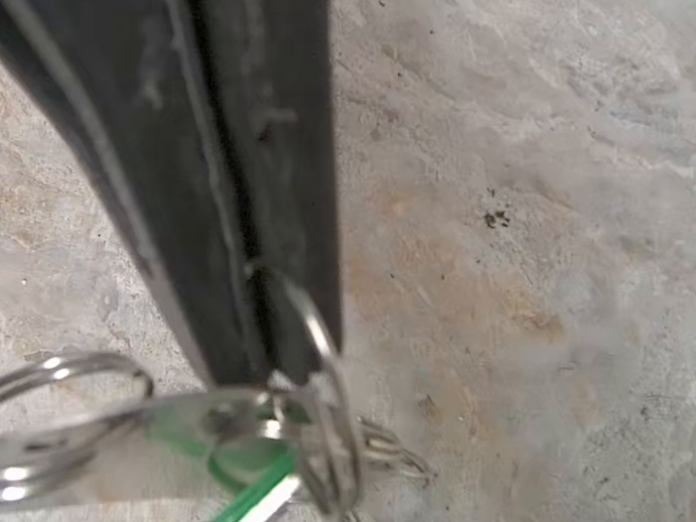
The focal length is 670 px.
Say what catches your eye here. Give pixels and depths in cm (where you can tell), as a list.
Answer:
- large split ring (29, 424)
- table (659, 84): 36.1 cm
- keyring (4, 489)

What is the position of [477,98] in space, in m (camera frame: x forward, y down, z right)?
(0.325, -0.072, 0.057)

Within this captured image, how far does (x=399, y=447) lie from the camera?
0.246 meters

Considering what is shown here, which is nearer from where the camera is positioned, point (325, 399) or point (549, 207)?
point (325, 399)

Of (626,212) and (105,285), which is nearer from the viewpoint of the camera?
(105,285)

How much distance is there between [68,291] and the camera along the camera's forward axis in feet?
0.767

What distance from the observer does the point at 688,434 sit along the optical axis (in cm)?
29.1

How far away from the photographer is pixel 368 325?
266mm

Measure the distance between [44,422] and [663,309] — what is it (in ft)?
0.829

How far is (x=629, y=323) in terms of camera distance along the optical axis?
0.302 metres

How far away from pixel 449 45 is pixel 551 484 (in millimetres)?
188

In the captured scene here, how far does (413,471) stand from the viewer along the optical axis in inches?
9.85

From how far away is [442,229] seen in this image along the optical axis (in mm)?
292

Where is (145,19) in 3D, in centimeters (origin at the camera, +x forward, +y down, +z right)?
(4.8, -1.7, -1.6)

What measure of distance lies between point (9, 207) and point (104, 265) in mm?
43

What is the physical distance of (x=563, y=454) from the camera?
27.1 centimetres

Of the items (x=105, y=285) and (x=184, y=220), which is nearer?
(x=184, y=220)

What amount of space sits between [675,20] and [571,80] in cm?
8.5
